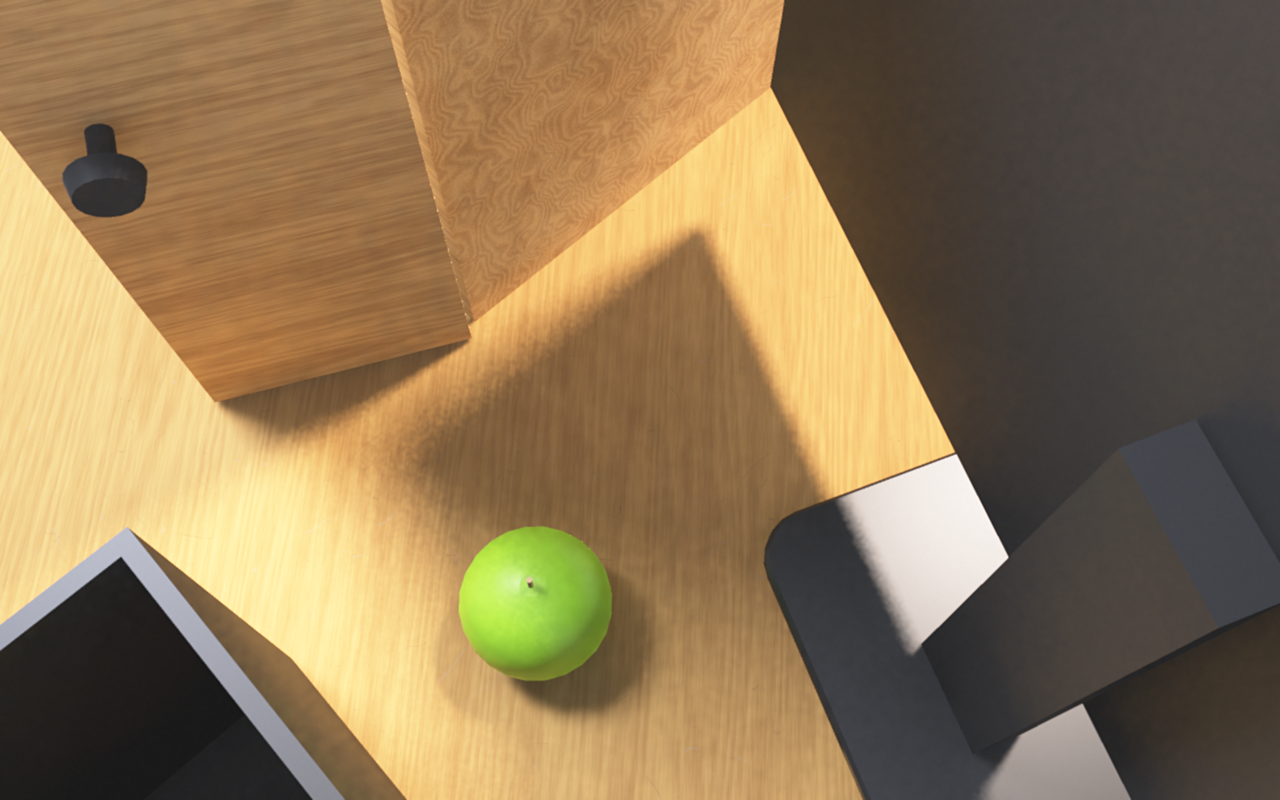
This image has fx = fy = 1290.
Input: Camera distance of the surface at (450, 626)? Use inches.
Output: Looks like 24.7 inches.
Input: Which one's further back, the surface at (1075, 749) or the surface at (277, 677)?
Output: The surface at (1075, 749), I'd say.
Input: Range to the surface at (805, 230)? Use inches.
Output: I'd estimate 28.1 inches.
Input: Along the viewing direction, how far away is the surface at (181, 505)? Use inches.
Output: It's 25.6 inches away.
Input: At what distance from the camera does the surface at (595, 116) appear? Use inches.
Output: Roughly 24.4 inches from the viewpoint.
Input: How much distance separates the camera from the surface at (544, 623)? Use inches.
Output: Depth: 22.3 inches.
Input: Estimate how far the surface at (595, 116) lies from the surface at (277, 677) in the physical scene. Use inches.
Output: I'd say 11.8 inches.
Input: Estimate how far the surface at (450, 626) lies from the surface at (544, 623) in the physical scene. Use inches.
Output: Best guess: 3.2 inches.
